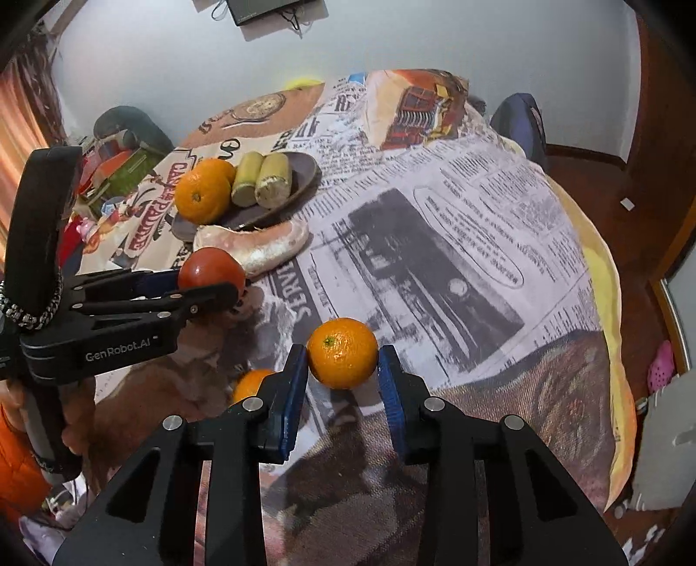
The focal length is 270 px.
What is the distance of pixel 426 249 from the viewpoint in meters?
0.195

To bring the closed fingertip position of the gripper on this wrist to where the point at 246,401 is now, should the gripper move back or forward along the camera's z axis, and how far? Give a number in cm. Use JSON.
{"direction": "back", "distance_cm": 5.4}

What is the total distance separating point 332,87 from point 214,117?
29.3cm

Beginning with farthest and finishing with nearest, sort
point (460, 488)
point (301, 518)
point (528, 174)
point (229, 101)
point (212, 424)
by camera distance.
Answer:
point (229, 101), point (528, 174), point (301, 518), point (212, 424), point (460, 488)

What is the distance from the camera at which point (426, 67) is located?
0.902 m

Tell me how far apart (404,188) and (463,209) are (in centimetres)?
6.0

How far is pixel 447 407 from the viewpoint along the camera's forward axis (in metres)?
0.070

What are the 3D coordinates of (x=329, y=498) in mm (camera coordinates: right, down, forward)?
(-6, 111, 111)

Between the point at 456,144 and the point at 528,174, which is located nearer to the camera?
the point at 528,174

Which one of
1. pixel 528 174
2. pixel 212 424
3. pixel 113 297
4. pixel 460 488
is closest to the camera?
pixel 460 488

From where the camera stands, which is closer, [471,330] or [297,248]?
[471,330]

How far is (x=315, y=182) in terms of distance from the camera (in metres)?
0.289

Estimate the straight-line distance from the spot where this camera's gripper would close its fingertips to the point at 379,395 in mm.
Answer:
36

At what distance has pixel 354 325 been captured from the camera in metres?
0.118

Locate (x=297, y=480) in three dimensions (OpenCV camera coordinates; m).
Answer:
(-0.023, 0.105, 0.119)

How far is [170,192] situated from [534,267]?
1.838ft

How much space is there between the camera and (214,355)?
0.177 meters

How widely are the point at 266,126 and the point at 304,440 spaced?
0.550 meters

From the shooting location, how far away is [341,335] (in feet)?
0.372

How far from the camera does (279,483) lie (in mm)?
117

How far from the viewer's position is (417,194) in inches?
9.09

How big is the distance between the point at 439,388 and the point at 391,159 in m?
0.250

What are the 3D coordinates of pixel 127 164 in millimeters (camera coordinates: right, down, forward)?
(-1218, -708, 1059)

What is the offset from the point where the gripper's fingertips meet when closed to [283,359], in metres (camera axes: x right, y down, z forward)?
(-0.038, 0.010, 0.042)

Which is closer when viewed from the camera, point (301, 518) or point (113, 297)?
point (301, 518)

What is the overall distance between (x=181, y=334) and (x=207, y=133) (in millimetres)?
523

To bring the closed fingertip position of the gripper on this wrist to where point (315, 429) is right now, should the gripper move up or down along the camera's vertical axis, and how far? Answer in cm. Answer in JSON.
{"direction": "down", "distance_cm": 4.6}
